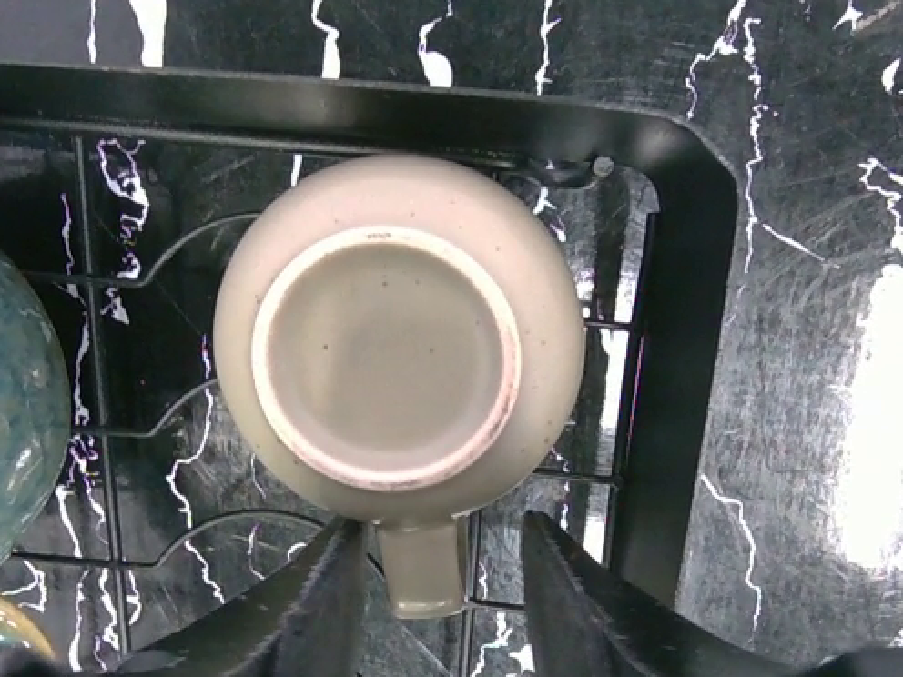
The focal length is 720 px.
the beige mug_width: 5.7 centimeters
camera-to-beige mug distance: 10.5 centimeters
